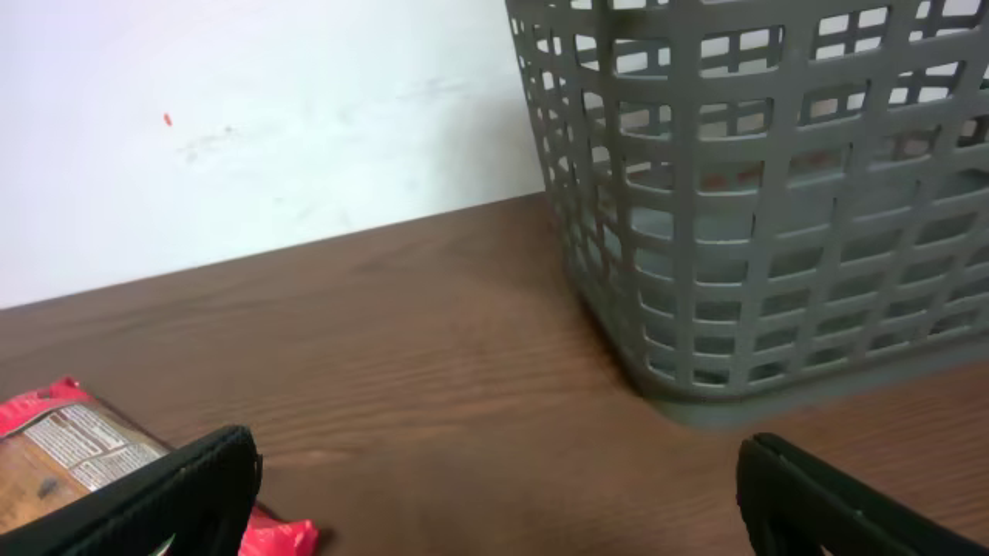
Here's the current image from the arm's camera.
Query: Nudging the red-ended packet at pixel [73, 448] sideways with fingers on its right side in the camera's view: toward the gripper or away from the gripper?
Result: away from the gripper
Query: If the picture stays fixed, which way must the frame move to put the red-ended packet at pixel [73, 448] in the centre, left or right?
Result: left
